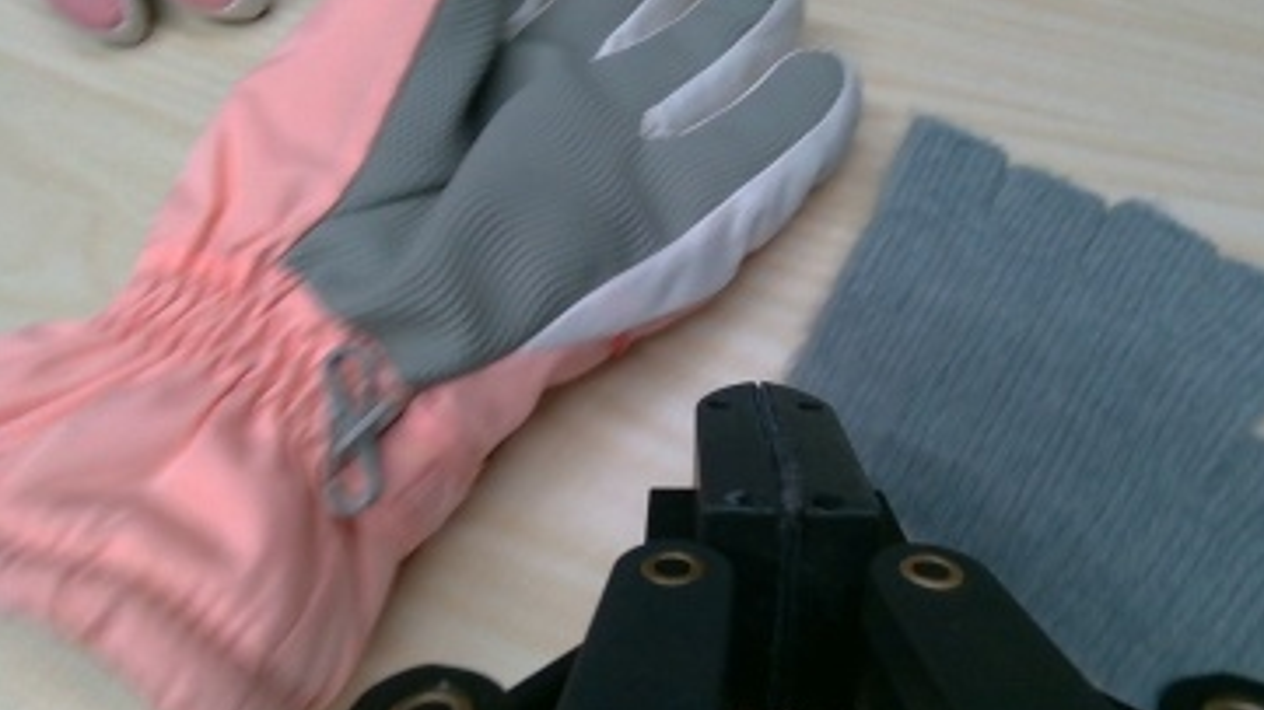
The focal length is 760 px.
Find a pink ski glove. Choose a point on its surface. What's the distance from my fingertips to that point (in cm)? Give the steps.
Where the fingertips would meet: pixel (741, 432), depth ≈ 11.2 cm
Pink ski glove: pixel (376, 299), depth ≈ 13.0 cm
Forward = object depth − fingertip depth = 13.0 − 11.2 = 1.8 cm
Right of the fingertips ≈ -6.1 cm
Down from the fingertips ≈ -2.2 cm
Distance = √(forward² + right² + down²) = √(1.8² + (-6.1)² + (-2.2)²) = 6.7 cm
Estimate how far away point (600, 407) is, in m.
0.165
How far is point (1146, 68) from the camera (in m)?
0.195
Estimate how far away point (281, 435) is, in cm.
12.1
